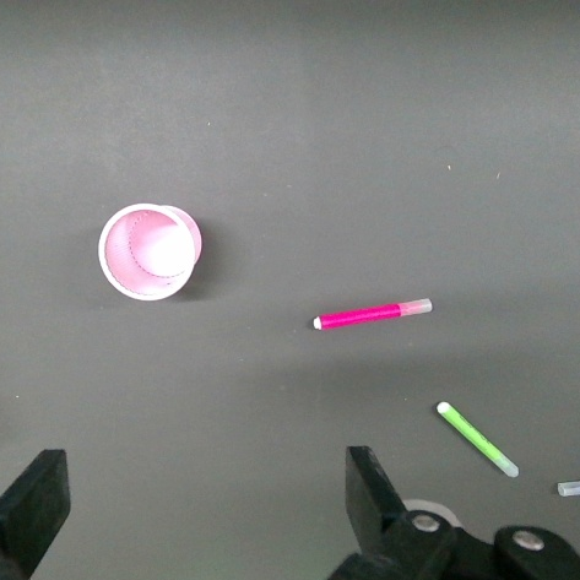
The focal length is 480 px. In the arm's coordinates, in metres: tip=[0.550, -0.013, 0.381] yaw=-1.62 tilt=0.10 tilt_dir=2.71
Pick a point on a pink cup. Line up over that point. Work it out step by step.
Pink cup: pixel (150, 253)
Spot straight below the gripper: (242, 293)
Error right in the image ≈ -0.103 m
Error up in the image ≈ 0.049 m
Image right, in the arm's axes = (cos(yaw), sin(yaw)) = (cos(-1.62), sin(-1.62)) = (-0.049, -0.999)
Image up, in the arm's axes = (-sin(yaw), cos(yaw)) = (0.999, -0.049)
Move = error right × image right + error up × image up = -0.103 × (-0.049, -0.999) + 0.049 × (0.999, -0.049) = (0.054, 0.100) m
Target = tip + move = (0.550, -0.013) + (0.054, 0.100) = (0.604, 0.087) m
Distance to move = √(0.054² + 0.100²) = 0.114 m
Lined up already (within 0.02 m)? 0.114 ≥ 0.02, so no
